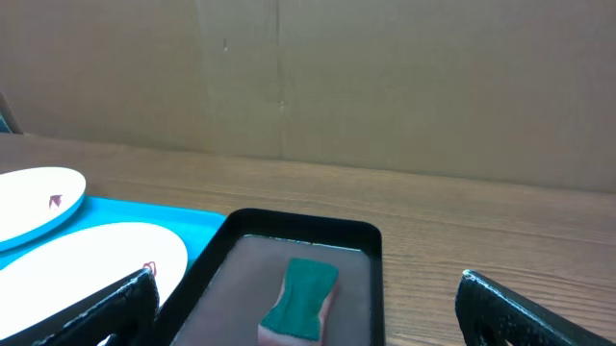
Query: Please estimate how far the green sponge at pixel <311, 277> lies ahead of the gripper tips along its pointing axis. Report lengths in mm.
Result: Around 167 mm forward.
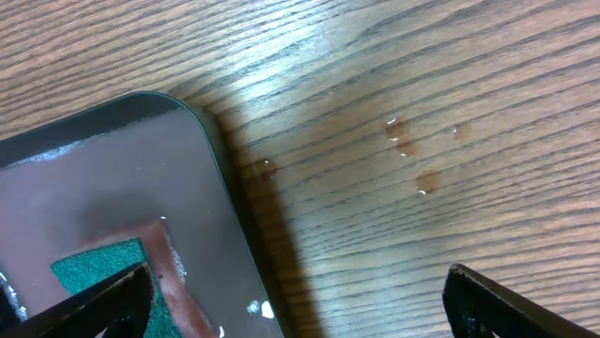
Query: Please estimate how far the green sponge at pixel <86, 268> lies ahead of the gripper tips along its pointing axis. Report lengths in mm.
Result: Around 68 mm forward.
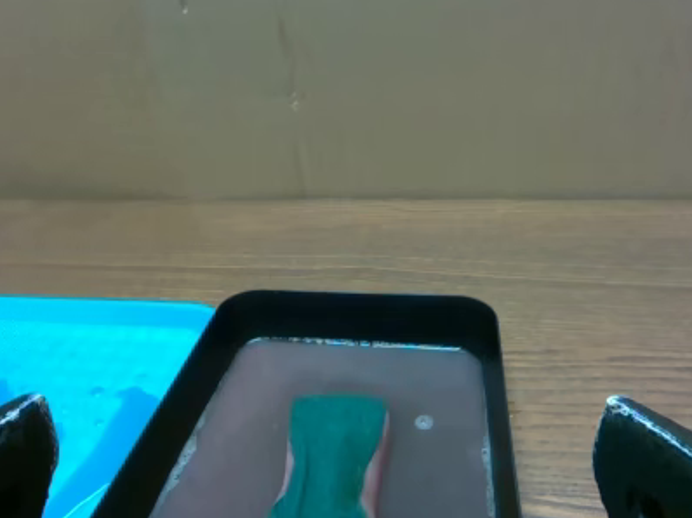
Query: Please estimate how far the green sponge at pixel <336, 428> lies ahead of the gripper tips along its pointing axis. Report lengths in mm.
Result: Around 165 mm forward.
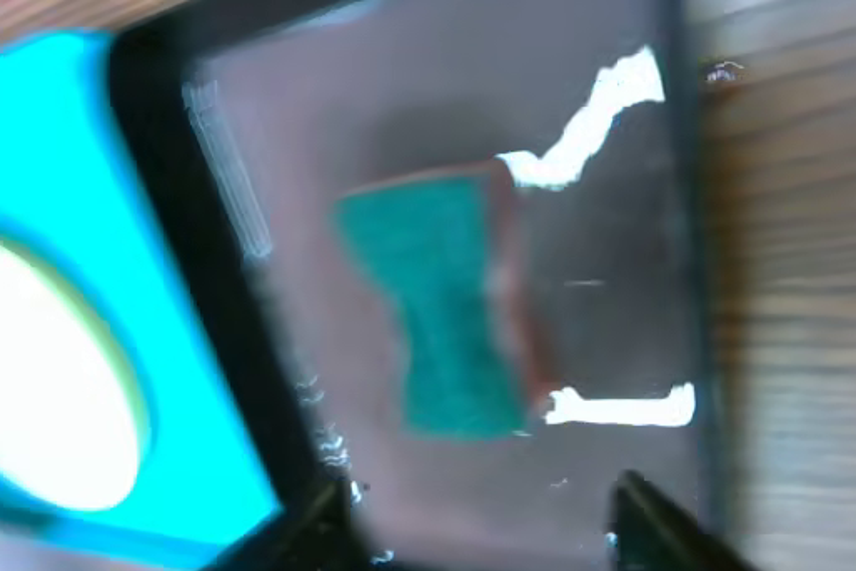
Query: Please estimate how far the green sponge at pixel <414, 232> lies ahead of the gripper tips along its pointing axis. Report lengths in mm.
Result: Around 120 mm forward.
